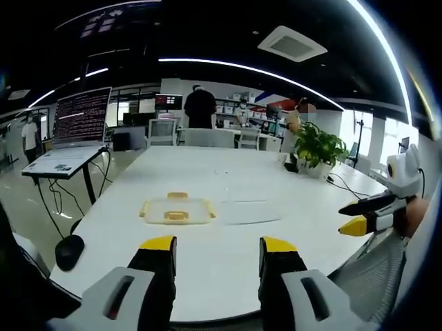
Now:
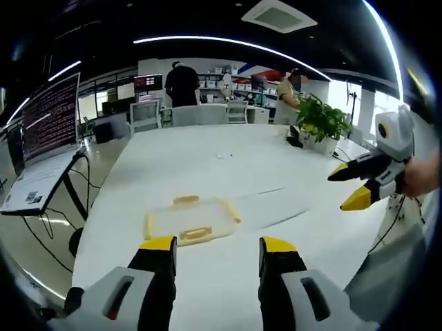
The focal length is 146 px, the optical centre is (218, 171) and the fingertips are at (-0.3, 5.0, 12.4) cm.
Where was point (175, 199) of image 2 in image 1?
[169, 193]
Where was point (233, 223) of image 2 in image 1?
[208, 217]
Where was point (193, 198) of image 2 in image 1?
[183, 195]
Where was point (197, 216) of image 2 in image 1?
[182, 207]
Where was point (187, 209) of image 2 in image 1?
[177, 202]
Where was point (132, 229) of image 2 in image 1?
[132, 210]
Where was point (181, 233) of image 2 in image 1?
[165, 212]
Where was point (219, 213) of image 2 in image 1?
[201, 209]
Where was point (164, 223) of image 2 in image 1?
[157, 208]
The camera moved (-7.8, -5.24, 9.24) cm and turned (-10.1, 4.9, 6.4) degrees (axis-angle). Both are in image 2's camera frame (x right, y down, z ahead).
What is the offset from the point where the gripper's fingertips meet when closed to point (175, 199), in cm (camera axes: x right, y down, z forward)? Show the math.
In image 1: (169, 193)
Lens distortion: small
With the camera's turn undone = (169, 193) rotated by (10.1, -4.9, -6.4) degrees = (157, 174)
Shift in y = 174 - 199 = -25 px
Pixels from centre = 174 - 171 = 3 px
Depth = (focal length * move down - pixels from centre * move ahead) / shift = (146 * (-5.24) - 3 * 9.24) / (-25) = (-765.04 - 27.72) / (-25) = -792.76 / (-25) = 31.7 cm
Right of the camera ~ -9.6 cm
Down from the camera ~ 6.5 cm
From the fingertips = (right, down, depth) - fingertips = (-9.6, 6.5, 31.7) - (-0.3, 5.0, 12.4) = (-9.3, 1.5, 19.3) cm
Is that point where the fingertips would close? no
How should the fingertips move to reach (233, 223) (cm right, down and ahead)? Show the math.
In image 1: (208, 217)
Lens distortion: small
With the camera's turn undone = (208, 217) rotated by (10.1, -4.9, -6.4) degrees = (200, 192)
Shift in x = 200 - 233 = -33 px
Pixels from centre = 200 - 218 = -18 px
Depth = (focal length * move right - pixels from centre * move ahead) / shift = (146 * (-7.8) - (-18) * 9.24) / (-33) = (-1138.8 - (-166.32)) / (-33) = -972.48 / (-33) = 29.5 cm
Right of the camera ~ 3.3 cm
Down from the camera ~ 11.0 cm
From the fingertips = (right, down, depth) - fingertips = (3.3, 11.0, 29.5) - (-0.3, 5.0, 12.4) = (3.6, 6.0, 17.1) cm
Is that point where the fingertips would close? no
